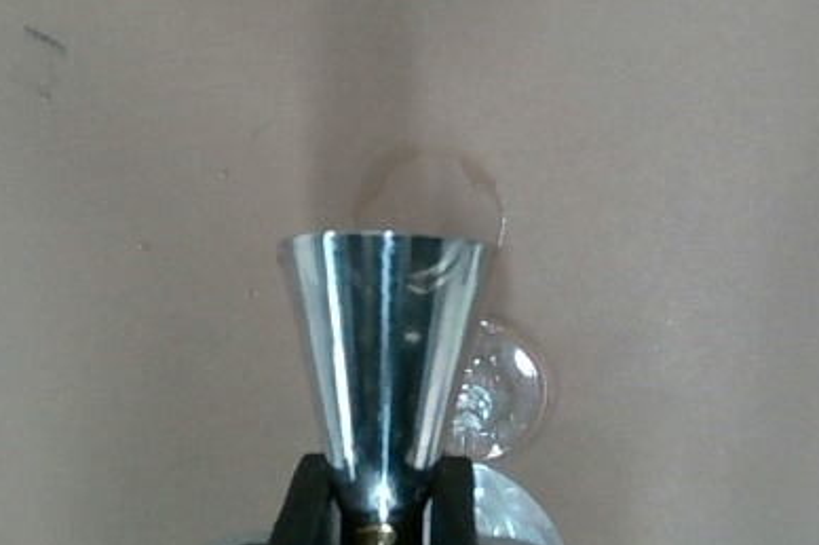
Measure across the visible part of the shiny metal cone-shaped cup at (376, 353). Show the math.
Physical span ≈ 4.8 cm
Edges: (362, 518), (388, 232)
Apparent span = sqrt((388 - 362)^2 + (518 - 232)^2) = 287 px
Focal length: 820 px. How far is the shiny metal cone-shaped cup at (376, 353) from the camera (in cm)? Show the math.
Depth = focal length * physical span / apparent span = 820 * 4.8 / 287 = 13.7 cm
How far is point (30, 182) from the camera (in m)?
0.362
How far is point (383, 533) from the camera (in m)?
0.135
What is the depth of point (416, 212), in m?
0.346
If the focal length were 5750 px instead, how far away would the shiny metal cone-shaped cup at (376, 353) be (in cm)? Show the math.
Depth = focal length * physical span / apparent span = 5750 * 4.8 / 287 = 96.2 cm
